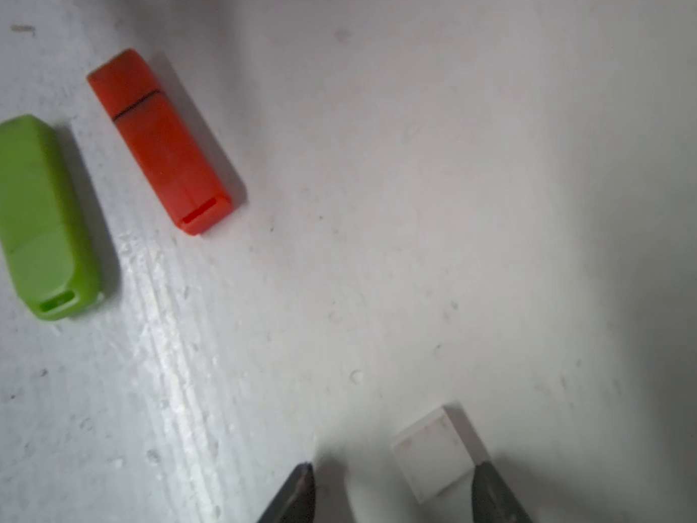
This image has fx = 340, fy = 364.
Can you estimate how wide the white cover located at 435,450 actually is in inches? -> 0.7 inches
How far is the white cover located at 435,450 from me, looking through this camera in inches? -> 3.8 inches
